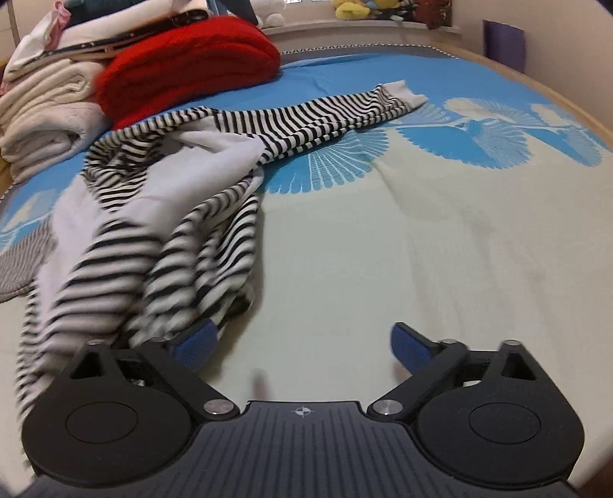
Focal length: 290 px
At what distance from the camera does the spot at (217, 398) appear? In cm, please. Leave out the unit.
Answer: 6.0
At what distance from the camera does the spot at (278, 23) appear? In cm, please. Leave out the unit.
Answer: 105.5
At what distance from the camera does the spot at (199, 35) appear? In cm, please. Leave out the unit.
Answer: 63.5
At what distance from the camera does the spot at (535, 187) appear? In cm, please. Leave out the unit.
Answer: 33.2
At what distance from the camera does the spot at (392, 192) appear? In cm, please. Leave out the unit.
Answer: 34.0
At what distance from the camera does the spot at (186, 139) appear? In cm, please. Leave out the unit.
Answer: 43.1
